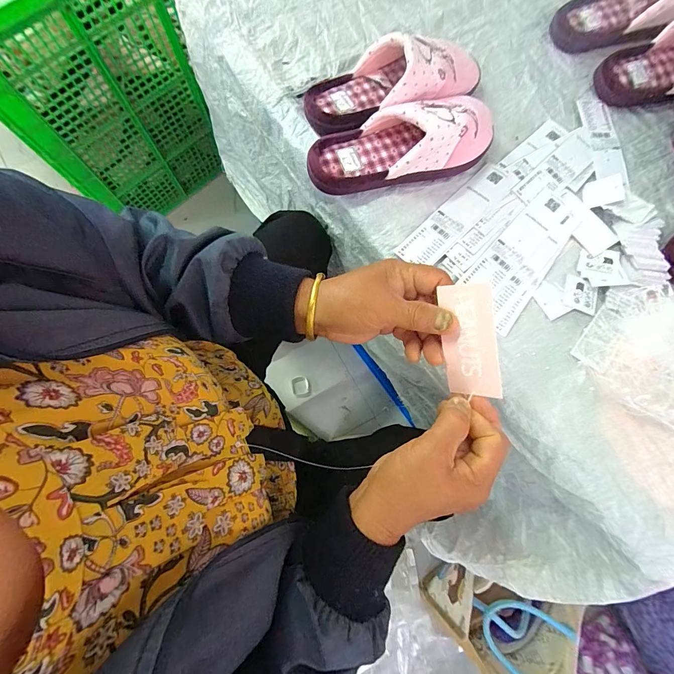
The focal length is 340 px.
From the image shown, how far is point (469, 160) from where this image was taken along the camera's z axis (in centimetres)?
42.4

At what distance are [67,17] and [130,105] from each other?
6.77 inches

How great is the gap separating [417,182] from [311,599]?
0.450m

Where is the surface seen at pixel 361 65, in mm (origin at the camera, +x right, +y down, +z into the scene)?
(32, -354, 443)

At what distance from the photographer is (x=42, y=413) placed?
0.158 meters

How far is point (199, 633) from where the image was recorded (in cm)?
17.2

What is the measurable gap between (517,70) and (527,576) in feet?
2.319

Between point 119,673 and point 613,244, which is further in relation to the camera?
point 613,244

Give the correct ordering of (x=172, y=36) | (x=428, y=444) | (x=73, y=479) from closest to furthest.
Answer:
(x=73, y=479), (x=428, y=444), (x=172, y=36)

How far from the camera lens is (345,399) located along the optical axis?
89.0 cm

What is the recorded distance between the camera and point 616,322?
1.257 ft

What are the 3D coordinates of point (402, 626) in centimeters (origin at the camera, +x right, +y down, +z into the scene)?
(14.5, 64.1, 75.3)

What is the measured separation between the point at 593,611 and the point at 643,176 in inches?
35.18

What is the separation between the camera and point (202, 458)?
0.240 m

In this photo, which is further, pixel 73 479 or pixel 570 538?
pixel 570 538

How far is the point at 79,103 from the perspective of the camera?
653 millimetres

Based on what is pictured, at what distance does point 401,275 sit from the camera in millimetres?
287

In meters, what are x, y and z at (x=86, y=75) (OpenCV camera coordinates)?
(-0.465, -0.486, 0.631)

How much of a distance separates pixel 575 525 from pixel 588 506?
0.059m

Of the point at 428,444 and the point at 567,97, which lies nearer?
the point at 428,444

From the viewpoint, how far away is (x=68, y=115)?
65.6cm

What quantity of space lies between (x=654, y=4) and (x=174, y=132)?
911 millimetres

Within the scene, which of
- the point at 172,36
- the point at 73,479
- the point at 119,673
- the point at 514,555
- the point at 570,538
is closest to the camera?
the point at 119,673
